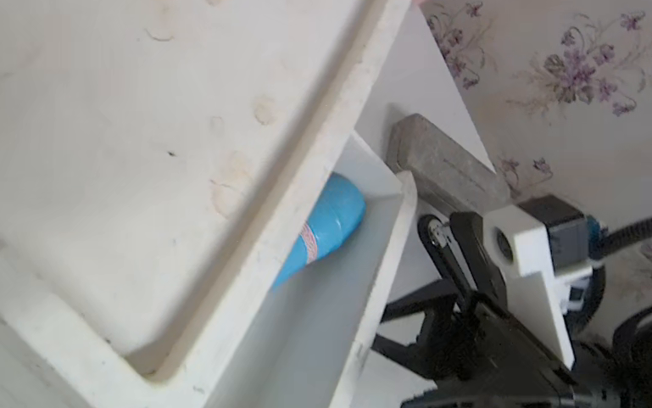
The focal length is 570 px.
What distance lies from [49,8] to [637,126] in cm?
75.7

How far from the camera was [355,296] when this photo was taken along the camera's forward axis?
40.5 centimetres

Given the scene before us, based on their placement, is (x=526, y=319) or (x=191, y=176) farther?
(x=526, y=319)

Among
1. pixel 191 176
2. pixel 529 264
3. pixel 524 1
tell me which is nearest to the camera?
pixel 191 176

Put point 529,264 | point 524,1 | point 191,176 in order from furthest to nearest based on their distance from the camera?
point 524,1, point 529,264, point 191,176

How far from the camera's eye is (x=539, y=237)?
0.37 meters

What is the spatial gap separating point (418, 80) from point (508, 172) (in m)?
0.22

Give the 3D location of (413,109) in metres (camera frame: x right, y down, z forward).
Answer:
(0.098, -0.110, 0.717)

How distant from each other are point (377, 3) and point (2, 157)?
0.21m

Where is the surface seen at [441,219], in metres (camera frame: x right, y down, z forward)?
(0.120, 0.010, 0.694)

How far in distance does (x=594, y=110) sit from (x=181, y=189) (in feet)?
2.34

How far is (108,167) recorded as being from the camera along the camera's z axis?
0.19m

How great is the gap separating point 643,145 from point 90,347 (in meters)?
0.77

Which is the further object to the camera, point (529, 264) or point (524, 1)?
point (524, 1)

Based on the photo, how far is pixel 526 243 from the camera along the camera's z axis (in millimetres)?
368

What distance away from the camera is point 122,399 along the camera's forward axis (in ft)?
0.55

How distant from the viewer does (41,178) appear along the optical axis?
173 mm

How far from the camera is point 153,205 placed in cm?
20.0

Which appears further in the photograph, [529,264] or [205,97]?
[529,264]

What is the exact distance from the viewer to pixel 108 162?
0.19m

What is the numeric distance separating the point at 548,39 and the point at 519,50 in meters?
0.04

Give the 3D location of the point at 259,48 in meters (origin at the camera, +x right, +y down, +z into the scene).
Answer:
(-0.031, -0.065, 0.249)

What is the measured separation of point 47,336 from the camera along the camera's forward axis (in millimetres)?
153
